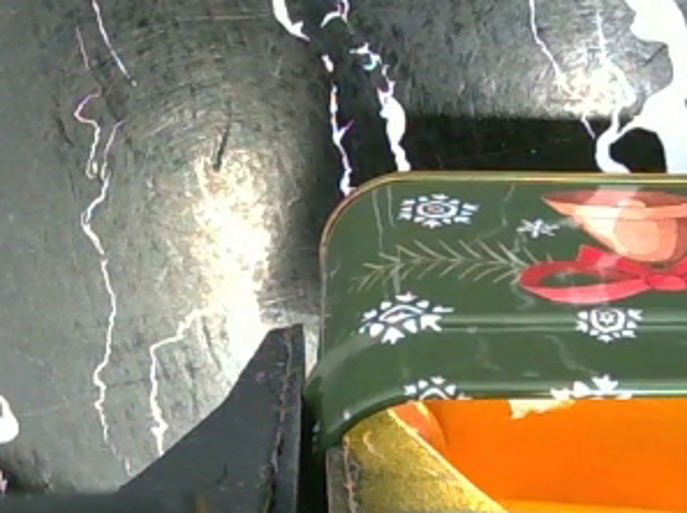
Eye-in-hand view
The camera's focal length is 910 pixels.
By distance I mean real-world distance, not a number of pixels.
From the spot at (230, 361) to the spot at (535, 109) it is 8.1cm.
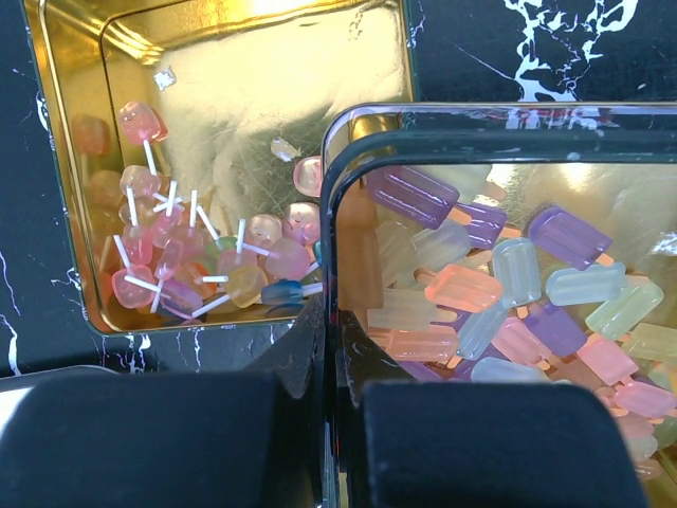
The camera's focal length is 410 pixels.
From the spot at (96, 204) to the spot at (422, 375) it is 20.3cm.
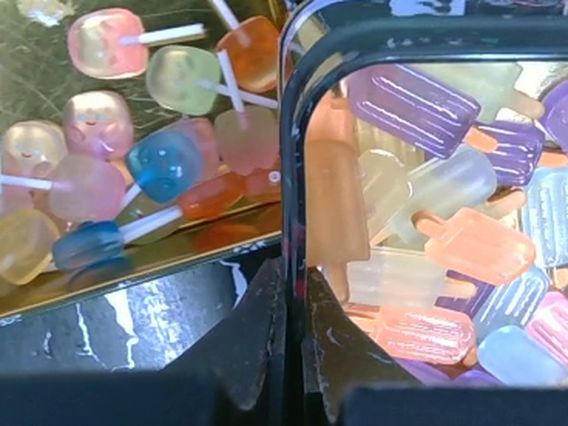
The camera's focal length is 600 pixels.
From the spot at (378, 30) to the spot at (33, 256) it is 13.1cm.
